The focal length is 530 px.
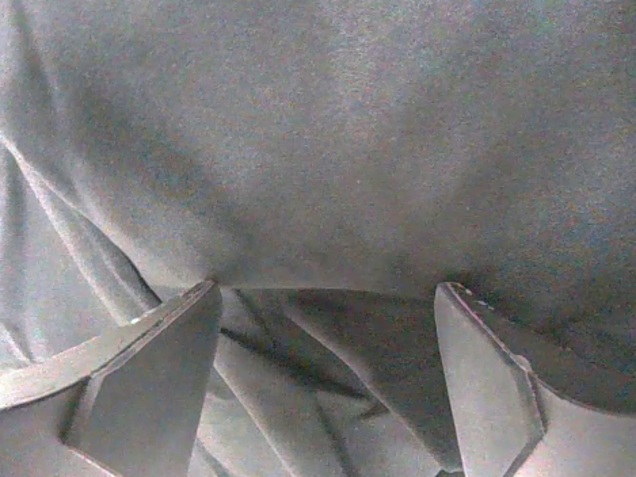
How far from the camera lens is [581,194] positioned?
11.2 cm

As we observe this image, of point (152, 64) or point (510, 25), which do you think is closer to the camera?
point (510, 25)

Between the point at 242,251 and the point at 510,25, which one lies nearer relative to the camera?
the point at 510,25

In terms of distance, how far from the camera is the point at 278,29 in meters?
0.131

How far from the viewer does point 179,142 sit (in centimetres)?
15.2

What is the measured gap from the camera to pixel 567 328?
0.127m

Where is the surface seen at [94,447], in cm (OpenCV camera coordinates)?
(-3.2, 3.0, 7.8)

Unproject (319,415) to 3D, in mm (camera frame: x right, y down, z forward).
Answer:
(1, 57, 171)

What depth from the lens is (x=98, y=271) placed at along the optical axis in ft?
0.607

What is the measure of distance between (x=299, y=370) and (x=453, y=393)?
58mm

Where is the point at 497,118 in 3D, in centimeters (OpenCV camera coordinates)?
(4.0, -2.7, 11.5)

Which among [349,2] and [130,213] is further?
[130,213]

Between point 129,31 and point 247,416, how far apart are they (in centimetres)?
13.0

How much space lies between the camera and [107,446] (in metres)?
0.083

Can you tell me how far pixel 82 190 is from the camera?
0.167 m

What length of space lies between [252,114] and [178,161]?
0.094 feet

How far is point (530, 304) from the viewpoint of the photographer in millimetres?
127

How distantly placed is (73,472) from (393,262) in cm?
9.0

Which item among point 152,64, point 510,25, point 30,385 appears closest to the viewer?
point 30,385

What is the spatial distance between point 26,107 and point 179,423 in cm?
11.4

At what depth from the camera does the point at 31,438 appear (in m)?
0.063

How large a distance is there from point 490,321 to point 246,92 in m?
0.084

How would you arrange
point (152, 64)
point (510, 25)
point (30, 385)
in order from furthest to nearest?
1. point (152, 64)
2. point (510, 25)
3. point (30, 385)
